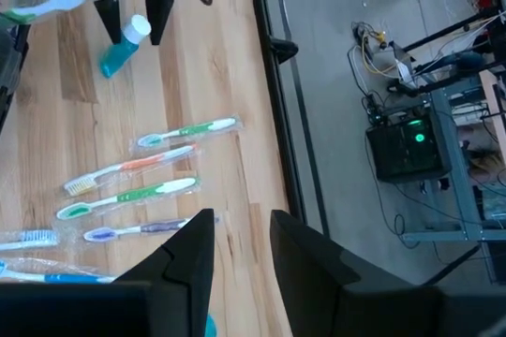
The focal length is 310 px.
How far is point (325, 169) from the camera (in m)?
2.257
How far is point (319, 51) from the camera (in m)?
2.553
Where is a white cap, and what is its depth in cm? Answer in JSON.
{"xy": [137, 29], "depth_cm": 30.7}
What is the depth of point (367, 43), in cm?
313.6
